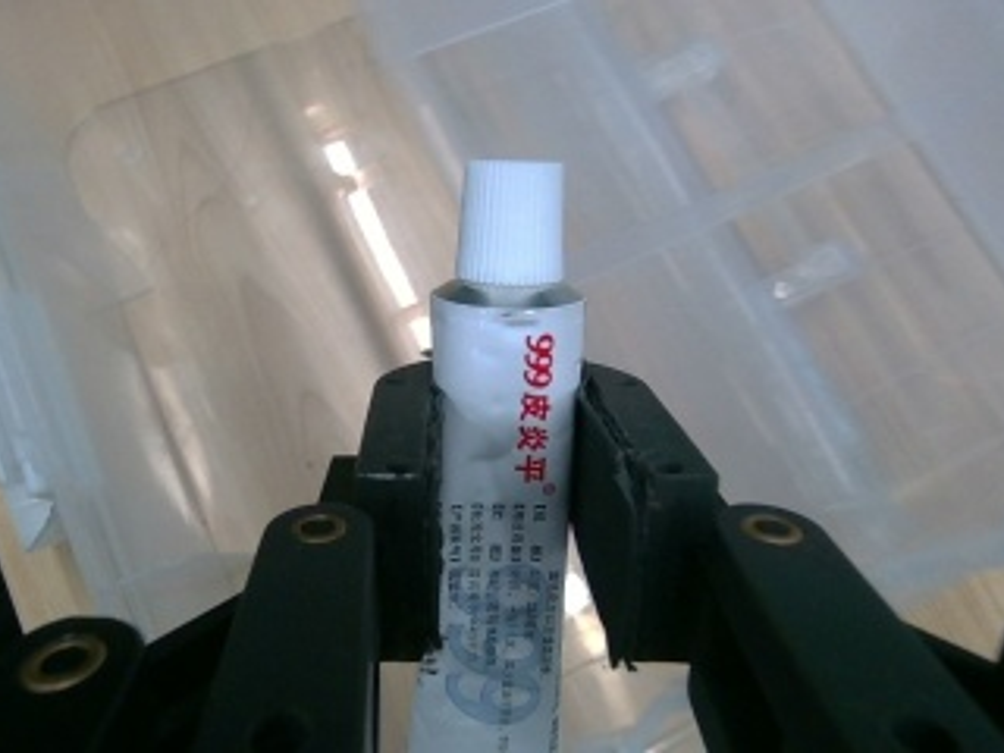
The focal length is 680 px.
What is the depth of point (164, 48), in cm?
31.1
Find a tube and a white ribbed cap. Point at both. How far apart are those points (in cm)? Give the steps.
Tube: pixel (506, 312), depth ≈ 9.0 cm
White ribbed cap: pixel (509, 233), depth ≈ 9.3 cm
Gap across the image ≈ 1.1 cm
Depth gap = 9.3 - 9.0 = 0.3 cm
Straight-line distance = sqrt(gap across the image^2 + depth gap^2) = sqrt(1.1^2 + 0.3^2) = 1.1 cm
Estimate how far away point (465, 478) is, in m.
0.09
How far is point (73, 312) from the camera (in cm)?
27.7
